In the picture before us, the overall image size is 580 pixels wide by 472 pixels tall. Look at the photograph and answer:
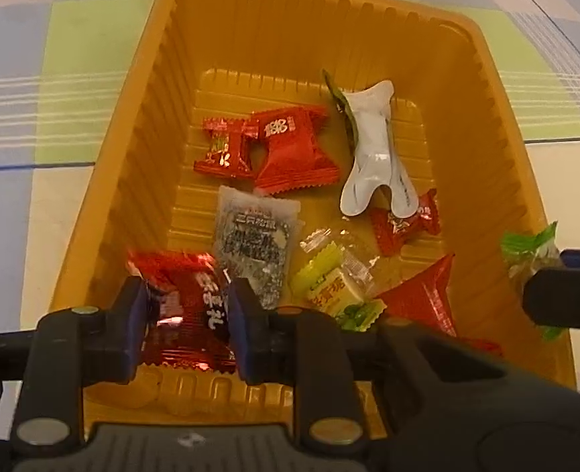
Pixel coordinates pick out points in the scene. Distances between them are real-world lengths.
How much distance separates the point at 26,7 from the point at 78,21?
54 millimetres

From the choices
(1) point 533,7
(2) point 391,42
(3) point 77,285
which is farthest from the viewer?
(1) point 533,7

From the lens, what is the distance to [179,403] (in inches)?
6.34

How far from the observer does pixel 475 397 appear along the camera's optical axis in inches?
2.85

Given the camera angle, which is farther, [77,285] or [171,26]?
[171,26]

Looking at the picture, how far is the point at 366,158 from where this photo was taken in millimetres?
273

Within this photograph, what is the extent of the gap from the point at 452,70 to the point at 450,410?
0.953 ft

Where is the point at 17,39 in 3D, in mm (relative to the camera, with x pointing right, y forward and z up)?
(-201, 313, 145)

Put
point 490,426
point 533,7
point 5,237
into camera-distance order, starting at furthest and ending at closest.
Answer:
point 533,7 > point 5,237 > point 490,426

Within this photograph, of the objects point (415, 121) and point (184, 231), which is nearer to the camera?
point (184, 231)

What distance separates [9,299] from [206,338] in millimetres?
129

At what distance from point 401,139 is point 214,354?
21.7 cm

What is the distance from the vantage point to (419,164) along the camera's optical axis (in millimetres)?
316

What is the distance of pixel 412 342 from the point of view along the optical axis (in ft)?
0.309

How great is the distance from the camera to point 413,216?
27.0cm

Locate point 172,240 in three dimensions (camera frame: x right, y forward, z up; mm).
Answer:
(-61, 256, -2)

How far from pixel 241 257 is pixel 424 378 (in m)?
0.161

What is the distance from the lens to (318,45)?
31.4cm

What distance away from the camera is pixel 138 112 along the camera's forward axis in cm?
21.5

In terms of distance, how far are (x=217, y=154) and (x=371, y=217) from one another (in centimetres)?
9.4

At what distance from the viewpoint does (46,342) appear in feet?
0.271

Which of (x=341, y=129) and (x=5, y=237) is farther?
(x=341, y=129)

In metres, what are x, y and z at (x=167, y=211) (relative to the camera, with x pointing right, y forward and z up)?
(-0.064, 0.258, 0.013)
